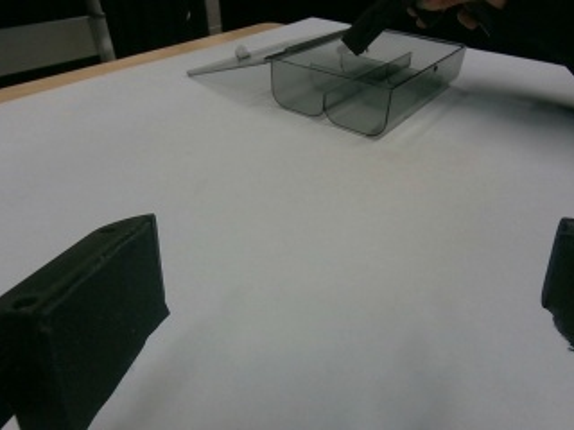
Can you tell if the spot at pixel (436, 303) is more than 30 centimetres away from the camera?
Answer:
No.
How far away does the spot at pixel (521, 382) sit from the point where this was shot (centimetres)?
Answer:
15 centimetres.
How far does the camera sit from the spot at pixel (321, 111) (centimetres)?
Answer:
35 centimetres.
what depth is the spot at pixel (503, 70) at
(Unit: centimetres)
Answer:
47 centimetres.
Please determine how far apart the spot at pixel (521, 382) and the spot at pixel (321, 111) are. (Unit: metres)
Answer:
0.26 metres.
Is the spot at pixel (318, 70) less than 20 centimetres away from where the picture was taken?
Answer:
No.
